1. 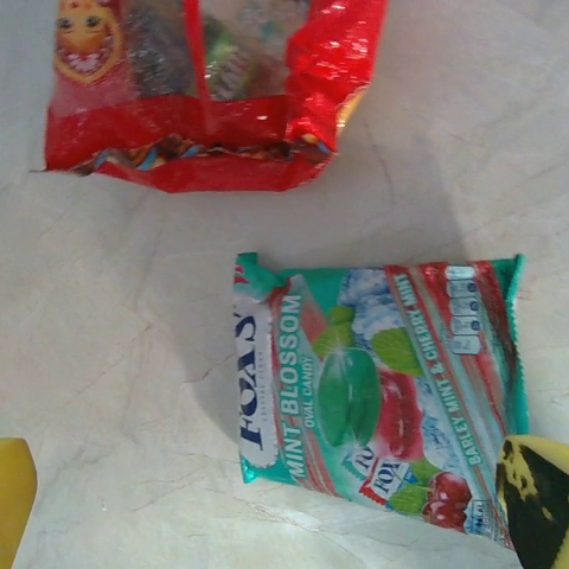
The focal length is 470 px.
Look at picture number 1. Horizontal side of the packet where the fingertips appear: left
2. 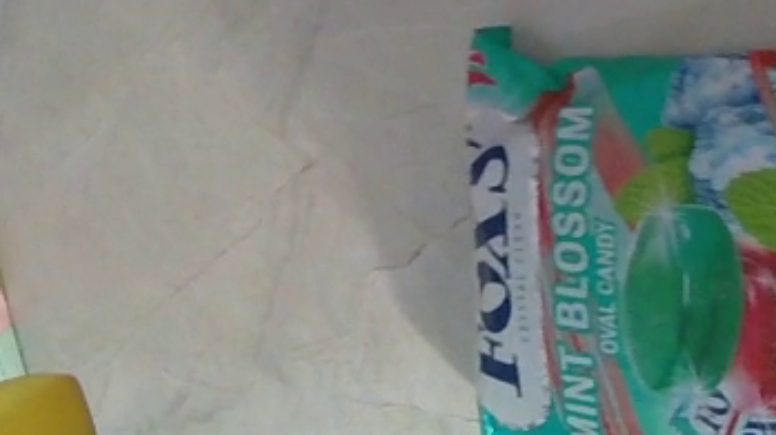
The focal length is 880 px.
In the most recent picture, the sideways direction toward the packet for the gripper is right.
